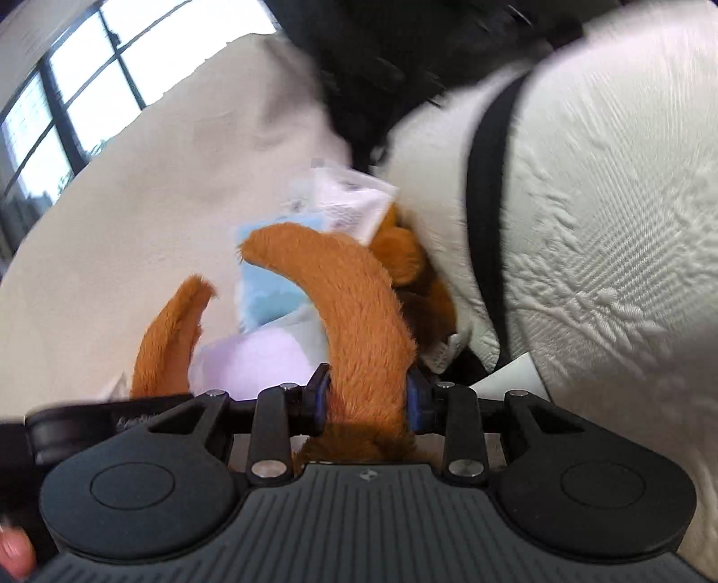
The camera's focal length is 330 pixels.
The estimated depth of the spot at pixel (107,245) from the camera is 15.8 inches.
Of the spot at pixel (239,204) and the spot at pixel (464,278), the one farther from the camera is the spot at pixel (239,204).
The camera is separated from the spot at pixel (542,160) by 3.9 inches.
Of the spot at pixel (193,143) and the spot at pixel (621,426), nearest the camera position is the spot at pixel (621,426).
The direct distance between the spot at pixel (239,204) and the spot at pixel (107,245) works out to 9.6 inches.
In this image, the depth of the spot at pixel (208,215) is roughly 15.3 inches.
